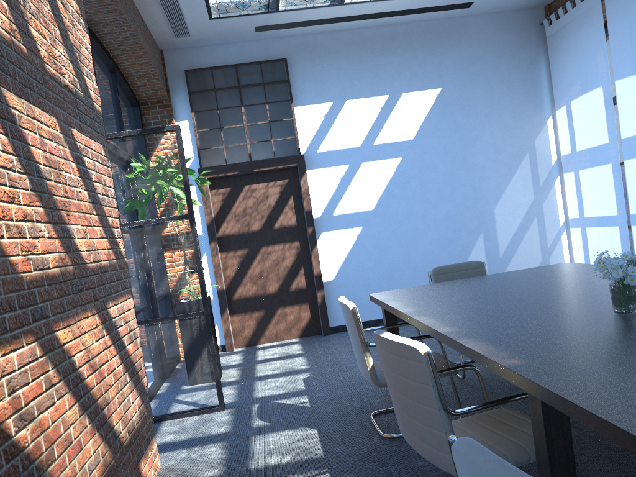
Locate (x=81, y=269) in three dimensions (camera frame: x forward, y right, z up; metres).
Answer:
(2.73, -1.17, -0.04)

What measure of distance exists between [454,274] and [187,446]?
8.98ft

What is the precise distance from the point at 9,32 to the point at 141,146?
2.32 metres

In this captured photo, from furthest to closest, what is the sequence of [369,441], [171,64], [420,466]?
1. [171,64]
2. [369,441]
3. [420,466]

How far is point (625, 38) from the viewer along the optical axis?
6.01m

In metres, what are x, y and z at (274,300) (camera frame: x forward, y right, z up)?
(7.44, -0.59, -0.55)

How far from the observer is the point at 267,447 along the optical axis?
3.75 meters

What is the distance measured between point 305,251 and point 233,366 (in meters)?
1.92

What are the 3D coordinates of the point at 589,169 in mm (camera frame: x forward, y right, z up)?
(7013, 3454, 1154)

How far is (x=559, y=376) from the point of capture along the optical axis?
185cm

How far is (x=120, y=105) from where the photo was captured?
6.34 m

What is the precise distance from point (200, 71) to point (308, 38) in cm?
150

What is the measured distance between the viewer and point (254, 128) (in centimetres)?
722

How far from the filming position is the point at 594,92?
668cm

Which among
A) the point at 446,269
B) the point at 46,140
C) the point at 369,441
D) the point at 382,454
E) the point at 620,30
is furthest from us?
the point at 620,30

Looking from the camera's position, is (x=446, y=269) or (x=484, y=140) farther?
(x=484, y=140)

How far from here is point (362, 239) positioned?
7470 mm

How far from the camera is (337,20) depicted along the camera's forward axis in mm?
7765

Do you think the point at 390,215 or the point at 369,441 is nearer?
the point at 369,441

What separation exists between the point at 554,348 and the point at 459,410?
1.52 ft

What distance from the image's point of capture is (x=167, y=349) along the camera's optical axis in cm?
469

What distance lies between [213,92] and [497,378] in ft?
16.4

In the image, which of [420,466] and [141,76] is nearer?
[420,466]
